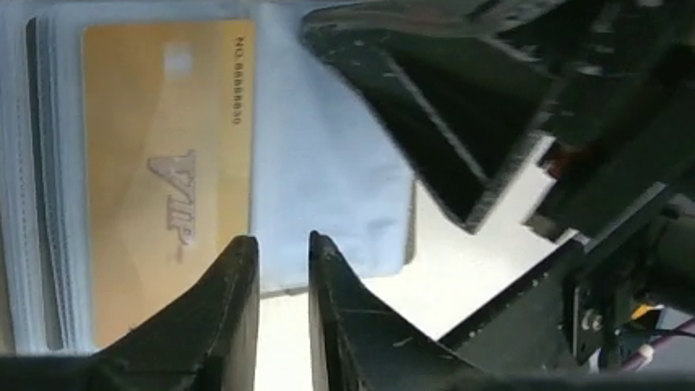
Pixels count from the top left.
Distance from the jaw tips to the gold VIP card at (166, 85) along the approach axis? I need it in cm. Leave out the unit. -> 4.4
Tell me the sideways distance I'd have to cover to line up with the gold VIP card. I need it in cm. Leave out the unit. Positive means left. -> 3.1
